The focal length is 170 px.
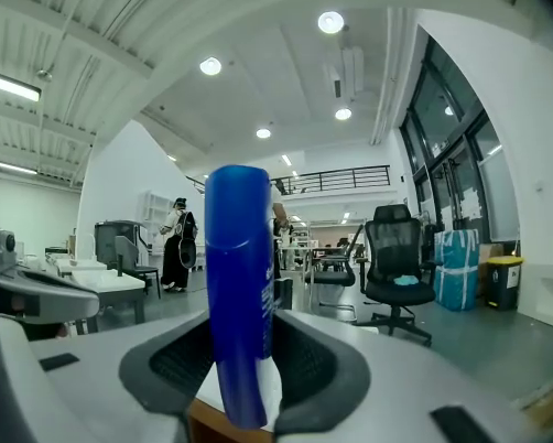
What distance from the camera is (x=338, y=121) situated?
18.214 feet

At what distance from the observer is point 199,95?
4156 mm

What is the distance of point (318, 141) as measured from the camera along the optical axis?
6080 mm

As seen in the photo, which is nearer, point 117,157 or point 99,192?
point 99,192

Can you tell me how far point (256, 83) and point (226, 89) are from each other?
3.037ft

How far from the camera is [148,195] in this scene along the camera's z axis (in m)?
2.753

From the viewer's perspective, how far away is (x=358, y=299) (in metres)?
2.136

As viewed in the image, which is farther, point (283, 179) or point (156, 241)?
point (283, 179)

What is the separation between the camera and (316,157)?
250.79 inches

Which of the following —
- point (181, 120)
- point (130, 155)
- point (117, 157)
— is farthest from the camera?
point (181, 120)

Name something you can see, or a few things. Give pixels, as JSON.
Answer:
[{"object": "blue bottle", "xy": [238, 291]}]

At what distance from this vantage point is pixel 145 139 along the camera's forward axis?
2.892 meters

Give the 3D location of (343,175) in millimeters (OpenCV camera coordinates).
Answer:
(2466, -1667, 5950)

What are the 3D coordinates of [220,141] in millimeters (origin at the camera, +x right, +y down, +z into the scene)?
(-2355, -3557, 6643)

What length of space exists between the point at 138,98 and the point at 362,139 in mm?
6709

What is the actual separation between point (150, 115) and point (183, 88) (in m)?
1.850

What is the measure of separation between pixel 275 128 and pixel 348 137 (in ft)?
9.154

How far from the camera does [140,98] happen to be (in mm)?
1168
